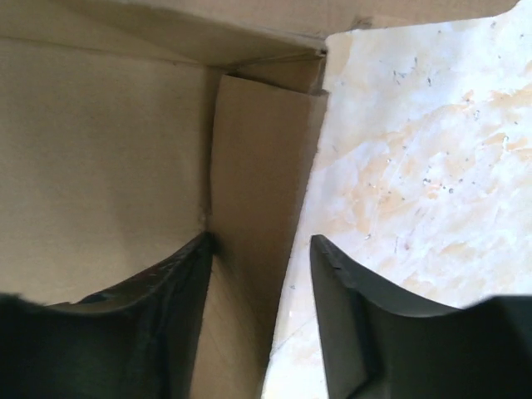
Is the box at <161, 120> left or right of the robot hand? Left
